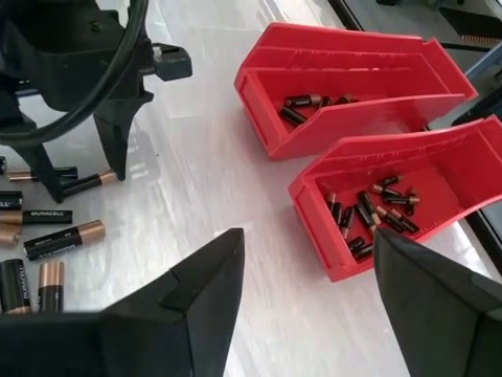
### What's the horizontal offset of the red tray located at (398, 72) from the tool tip in this view in inches? Digits only. Count right as positive.
+6.3

### What's the sideways correction so the jaws line up with the small battery located at (10, 270) in inches? Digits only. Positive means right.
-7.0

### How far is the small battery located at (10, 270) from where the picture was taken in inches? Digits only.
8.3

